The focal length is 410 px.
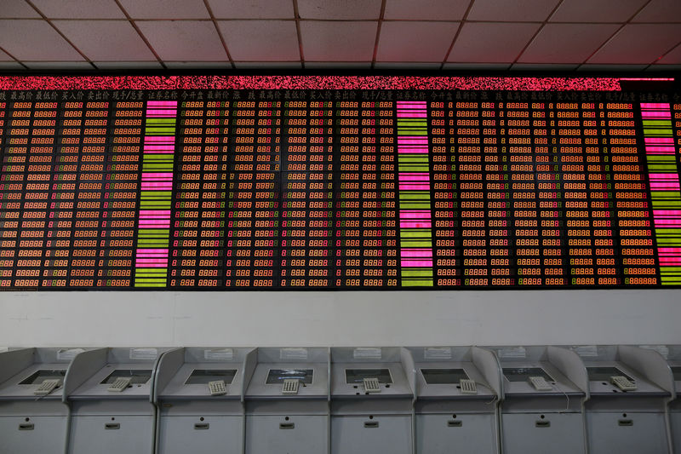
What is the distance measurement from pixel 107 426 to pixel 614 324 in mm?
3984

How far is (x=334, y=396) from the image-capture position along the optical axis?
112 inches

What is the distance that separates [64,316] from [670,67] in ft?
18.6

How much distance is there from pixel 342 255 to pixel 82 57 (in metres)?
2.77

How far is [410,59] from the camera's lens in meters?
3.52

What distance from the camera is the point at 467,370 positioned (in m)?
3.21

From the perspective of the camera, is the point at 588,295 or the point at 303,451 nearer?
the point at 303,451

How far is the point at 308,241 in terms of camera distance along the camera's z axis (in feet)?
11.1

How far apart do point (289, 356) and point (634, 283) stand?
9.54ft

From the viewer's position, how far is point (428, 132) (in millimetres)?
3555

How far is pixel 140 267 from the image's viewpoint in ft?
11.0

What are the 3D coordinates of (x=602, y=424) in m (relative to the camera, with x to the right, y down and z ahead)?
(1.87, 1.41, 2.94)

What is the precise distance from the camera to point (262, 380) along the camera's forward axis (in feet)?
10.0

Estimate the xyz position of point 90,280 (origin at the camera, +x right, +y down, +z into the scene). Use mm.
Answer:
(-2036, 437, 3344)

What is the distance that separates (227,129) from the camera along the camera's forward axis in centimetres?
354

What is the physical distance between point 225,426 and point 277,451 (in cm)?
40

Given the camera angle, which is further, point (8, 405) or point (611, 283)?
point (611, 283)

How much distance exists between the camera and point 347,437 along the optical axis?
291 cm

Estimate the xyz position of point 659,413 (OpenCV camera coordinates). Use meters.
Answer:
(2.29, 1.34, 2.94)

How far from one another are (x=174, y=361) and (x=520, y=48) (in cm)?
372
